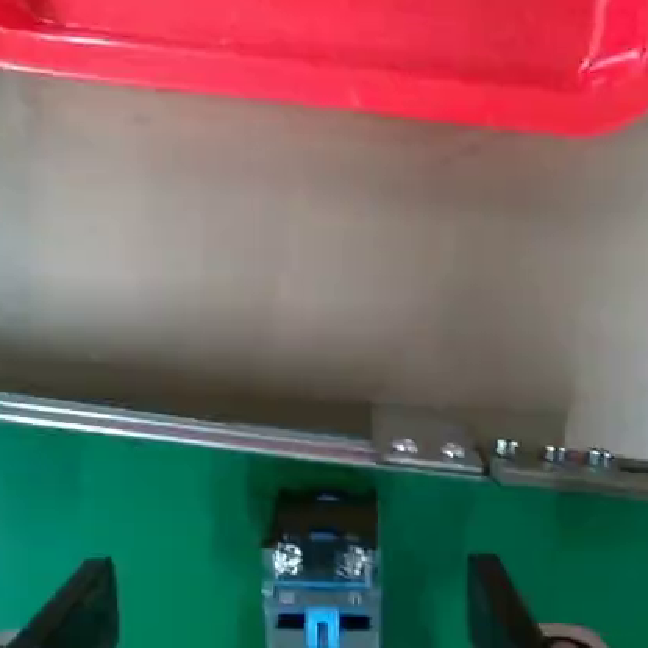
what side of the red tray near x=534, y=52 is the gripper on, horizontally speaking, in this image?
Left

Would moving the gripper ahead by 170 mm leave its fingertips short of the red tray near x=534, y=52?
No

